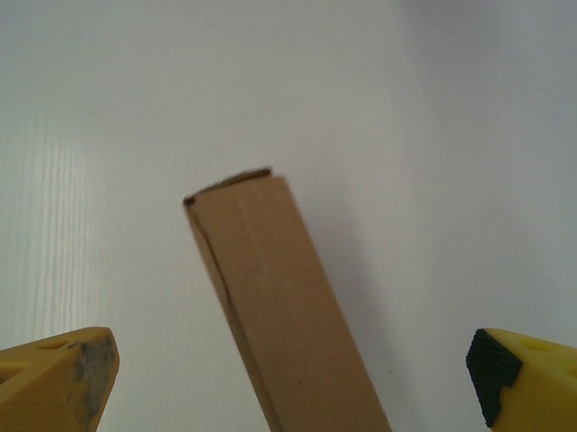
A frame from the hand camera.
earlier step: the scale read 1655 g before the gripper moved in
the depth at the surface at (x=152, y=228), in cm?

About 23.9 cm.

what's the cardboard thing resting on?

the cardboard box is on a white surface.

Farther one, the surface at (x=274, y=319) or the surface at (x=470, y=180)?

That would be the surface at (x=470, y=180).

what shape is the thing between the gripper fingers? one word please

rectangular

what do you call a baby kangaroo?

a joey

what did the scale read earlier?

1655 g

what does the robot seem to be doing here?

it looks like the gripper is reaching to pick up a cardboard box.

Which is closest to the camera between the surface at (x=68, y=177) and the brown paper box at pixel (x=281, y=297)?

The closer one is the brown paper box at pixel (x=281, y=297).

